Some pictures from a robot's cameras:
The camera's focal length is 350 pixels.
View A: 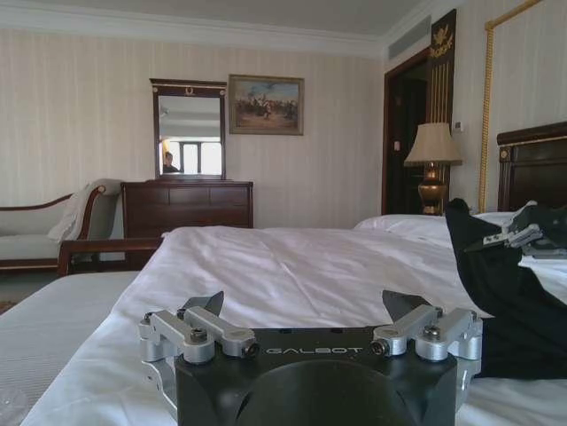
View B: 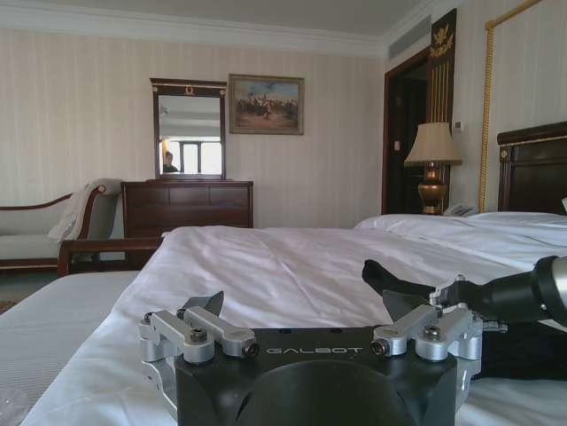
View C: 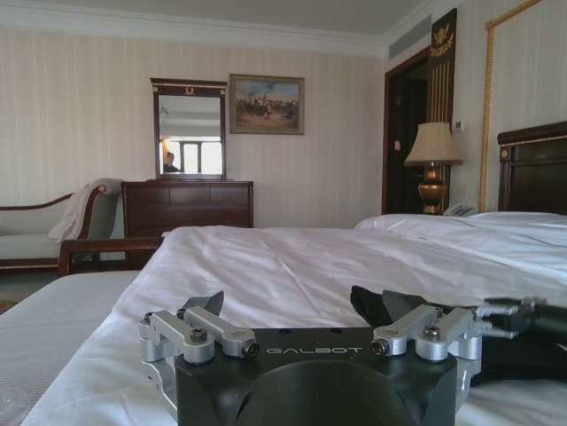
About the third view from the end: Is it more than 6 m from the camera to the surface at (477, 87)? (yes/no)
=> No.
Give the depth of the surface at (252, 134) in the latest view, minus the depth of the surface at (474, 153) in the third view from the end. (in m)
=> 1.10 m.
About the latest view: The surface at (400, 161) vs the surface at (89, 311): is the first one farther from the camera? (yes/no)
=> Yes.
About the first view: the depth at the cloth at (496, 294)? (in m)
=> 0.45 m.
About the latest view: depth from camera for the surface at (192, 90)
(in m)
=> 3.51 m.
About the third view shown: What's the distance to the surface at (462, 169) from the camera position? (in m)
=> 2.79 m.
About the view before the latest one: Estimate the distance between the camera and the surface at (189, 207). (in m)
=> 3.20 m.
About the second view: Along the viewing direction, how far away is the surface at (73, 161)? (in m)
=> 3.39 m.
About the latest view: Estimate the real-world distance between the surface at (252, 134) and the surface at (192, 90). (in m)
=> 0.74 m.
